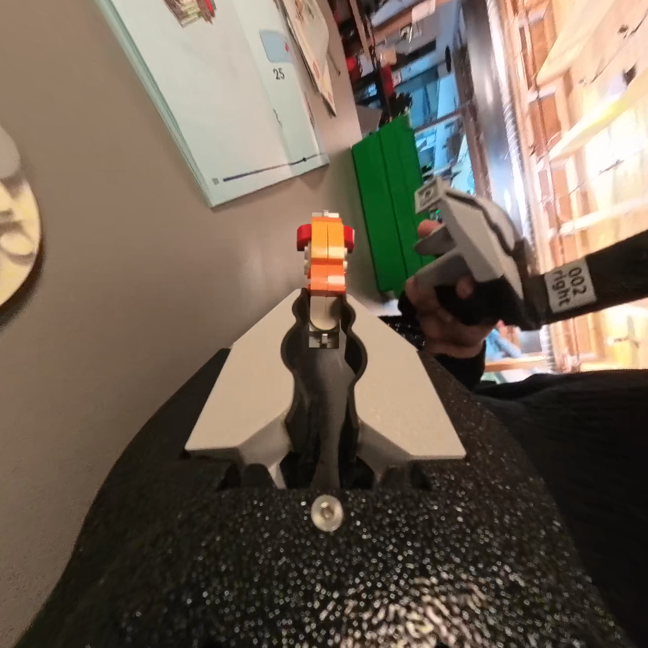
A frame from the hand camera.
depth of the grey table at (140, 280) - 9 cm
depth of point (27, 159) - 7 cm
depth of point (107, 456) - 7 cm
depth of point (33, 99) - 7 cm
depth of point (404, 434) - 7 cm
